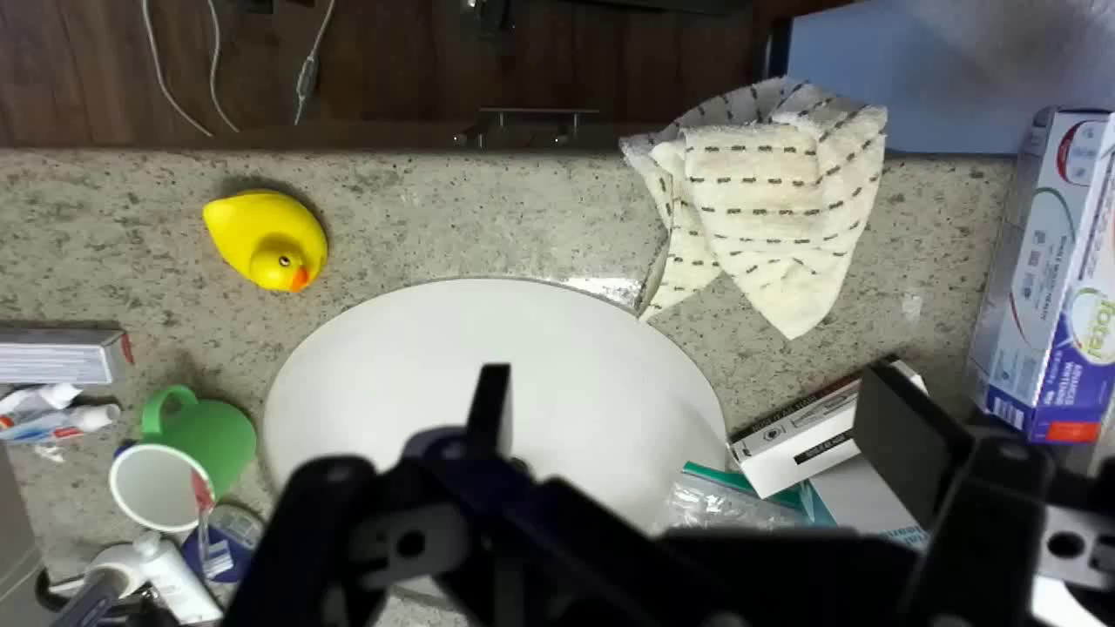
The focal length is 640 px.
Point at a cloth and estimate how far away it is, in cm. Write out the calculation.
Pixel: (760, 171)
Edges: (648, 190), (867, 219)
Apparent span = √((867 - 648)² + (219 - 190)²) = 221 px
True span ≈ 16.1 cm
Distance = focal length × true span / apparent span = 640 × 16.1 / 221 = 46.6 cm
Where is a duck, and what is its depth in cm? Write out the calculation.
Pixel: (265, 229)
Edges: (228, 197), (312, 280)
Apparent span = √((312 - 228)² + (280 - 197)²) = 118 px
True span ≈ 8.4 cm
Distance = focal length × true span / apparent span = 640 × 8.4 / 118 = 45.6 cm
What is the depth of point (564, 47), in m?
1.303
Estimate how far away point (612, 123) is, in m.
1.351
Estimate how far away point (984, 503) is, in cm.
9.3
